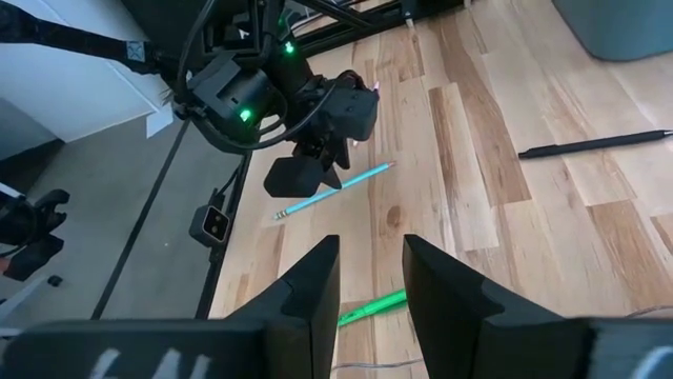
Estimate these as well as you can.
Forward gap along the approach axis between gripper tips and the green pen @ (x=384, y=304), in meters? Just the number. 0.192
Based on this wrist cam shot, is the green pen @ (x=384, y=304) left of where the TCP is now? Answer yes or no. no
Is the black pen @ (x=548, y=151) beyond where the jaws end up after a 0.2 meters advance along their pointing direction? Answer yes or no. yes
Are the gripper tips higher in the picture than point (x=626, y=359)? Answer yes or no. yes
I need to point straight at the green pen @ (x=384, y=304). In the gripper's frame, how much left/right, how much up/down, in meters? 0.032 right, then 0.179 down
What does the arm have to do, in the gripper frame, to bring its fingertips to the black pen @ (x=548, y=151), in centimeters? 22.5 right, then 3.9 down, then 28.4 forward
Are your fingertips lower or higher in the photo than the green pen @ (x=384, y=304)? higher
